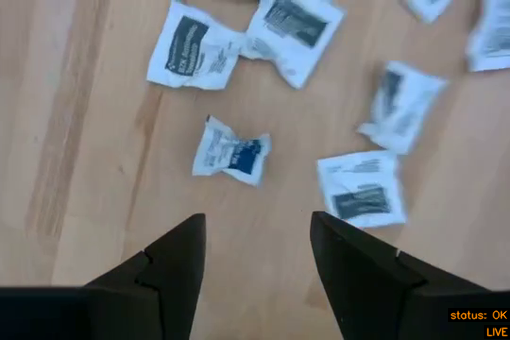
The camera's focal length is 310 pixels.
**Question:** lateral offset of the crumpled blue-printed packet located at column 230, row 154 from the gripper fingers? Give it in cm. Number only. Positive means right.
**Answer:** -0.8

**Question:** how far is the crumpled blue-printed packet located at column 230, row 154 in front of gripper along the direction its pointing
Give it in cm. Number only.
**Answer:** 10.1

